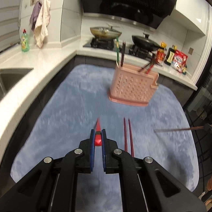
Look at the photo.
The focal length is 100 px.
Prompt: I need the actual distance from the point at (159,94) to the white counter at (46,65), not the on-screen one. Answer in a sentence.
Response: distance from the point at (159,94) to the white counter at (46,65) is roughly 64.7 cm

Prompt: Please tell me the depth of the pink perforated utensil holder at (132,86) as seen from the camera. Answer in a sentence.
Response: The pink perforated utensil holder at (132,86) has a depth from the camera of 35.4 cm.

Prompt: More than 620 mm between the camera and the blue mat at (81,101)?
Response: No.

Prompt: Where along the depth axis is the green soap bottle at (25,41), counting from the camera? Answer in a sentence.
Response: The camera sees the green soap bottle at (25,41) at a depth of 51.1 cm.

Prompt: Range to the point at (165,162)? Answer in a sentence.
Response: The point at (165,162) lies at roughly 25.7 cm from the camera.

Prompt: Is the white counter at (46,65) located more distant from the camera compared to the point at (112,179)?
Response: Yes.

